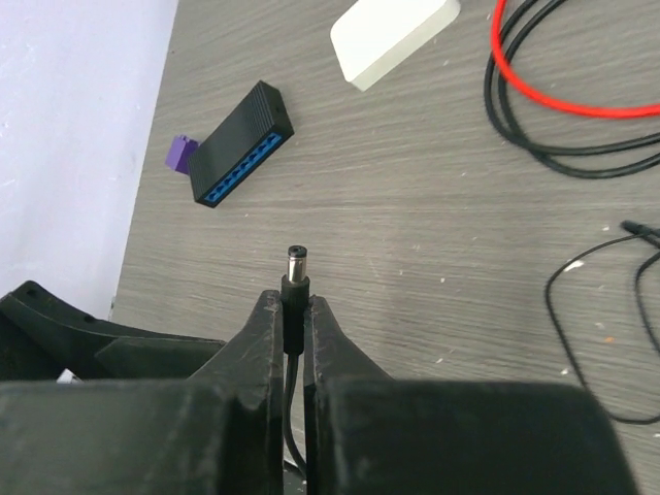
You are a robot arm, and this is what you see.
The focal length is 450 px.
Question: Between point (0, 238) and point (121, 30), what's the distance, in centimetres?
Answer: 37.5 centimetres

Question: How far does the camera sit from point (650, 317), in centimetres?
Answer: 24.4 centimetres

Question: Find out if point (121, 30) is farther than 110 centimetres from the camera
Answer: no

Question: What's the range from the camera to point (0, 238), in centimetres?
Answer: 59.3 centimetres

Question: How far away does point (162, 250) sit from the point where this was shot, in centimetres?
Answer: 57.7 centimetres

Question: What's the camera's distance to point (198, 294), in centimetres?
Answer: 50.7 centimetres

